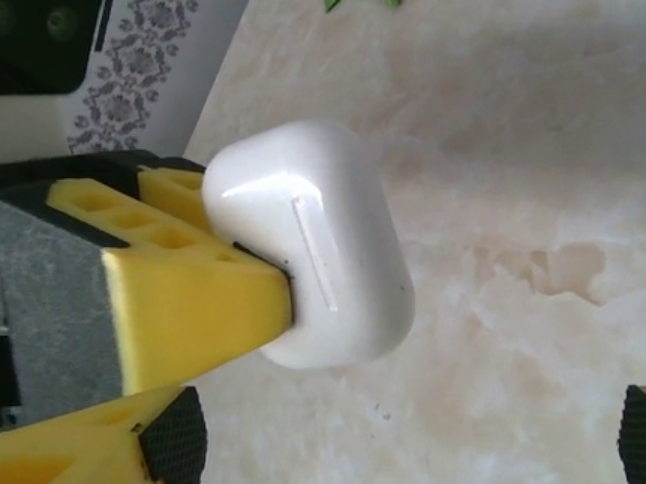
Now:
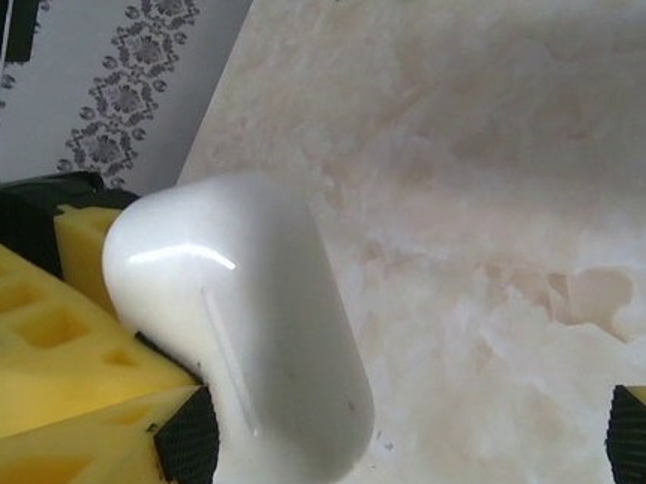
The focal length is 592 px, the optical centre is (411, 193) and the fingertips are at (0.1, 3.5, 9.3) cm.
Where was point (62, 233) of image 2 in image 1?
[144, 185]
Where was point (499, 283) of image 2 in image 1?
[487, 263]
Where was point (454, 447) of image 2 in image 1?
[448, 410]
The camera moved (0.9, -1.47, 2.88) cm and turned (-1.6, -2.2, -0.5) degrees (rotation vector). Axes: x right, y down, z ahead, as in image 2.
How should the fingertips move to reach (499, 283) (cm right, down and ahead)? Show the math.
Same point in image 1: (487, 263)
Lens distortion: small
Corrected for the turn = (487, 263) rotated by (1.6, 2.2, 0.5) degrees = (509, 247)
Shift in y = 247 - 283 = -36 px
Pixels from centre = 247 - 193 = 54 px
Depth = (focal length * move down - pixels from centre * move ahead) / shift = (592 * (-1.47) - 54 * 2.88) / (-36) = (-870.24 - 155.52) / (-36) = -1025.76 / (-36) = 28.5 cm
Right of the camera = (x - centre x) * depth / focal length = (499 - 411) * 28.5 / 592 = 4.2 cm
Down from the camera = (y - centre y) * depth / focal length = (283 - 193) * 28.5 / 592 = 4.3 cm
Offset = (right, down, depth) - fingertips = (4.2, 4.3, 28.5) - (0.1, 3.5, 9.3) = (4.1, 0.8, 19.2) cm
Would closing now pinch that exact spot? no
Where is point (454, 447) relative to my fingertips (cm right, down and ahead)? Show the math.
Same point in image 1: (448, 410)
Lens distortion: small
Corrected for the turn = (448, 410) rotated by (1.6, 2.2, 0.5) degrees = (469, 392)
Shift in y = 392 - 447 = -55 px
Pixels from centre = 392 - 193 = 199 px
Depth = (focal length * move down - pixels from centre * move ahead) / shift = (592 * (-1.47) - 199 * 2.88) / (-55) = (-870.24 - 573.12) / (-55) = -1443.36 / (-55) = 26.2 cm
Right of the camera = (x - centre x) * depth / focal length = (454 - 411) * 26.2 / 592 = 1.9 cm
Down from the camera = (y - centre y) * depth / focal length = (447 - 193) * 26.2 / 592 = 11.2 cm
Offset = (right, down, depth) - fingertips = (1.9, 11.2, 26.2) - (0.1, 3.5, 9.3) = (1.8, 7.7, 16.9) cm
Would closing now pinch that exact spot? no
